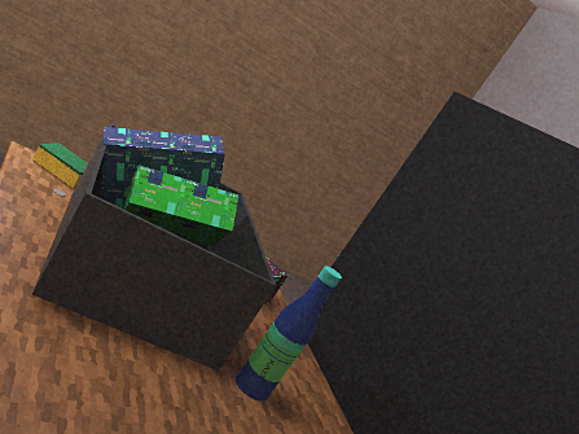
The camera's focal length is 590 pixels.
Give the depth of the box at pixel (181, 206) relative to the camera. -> 90.7 cm
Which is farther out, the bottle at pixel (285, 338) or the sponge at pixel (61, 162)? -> the sponge
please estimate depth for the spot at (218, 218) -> 92.5 cm
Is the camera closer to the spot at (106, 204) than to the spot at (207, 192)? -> yes
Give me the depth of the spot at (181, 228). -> 95.3 cm
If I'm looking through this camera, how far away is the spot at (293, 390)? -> 99.4 cm
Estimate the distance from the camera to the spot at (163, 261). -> 82.3 cm
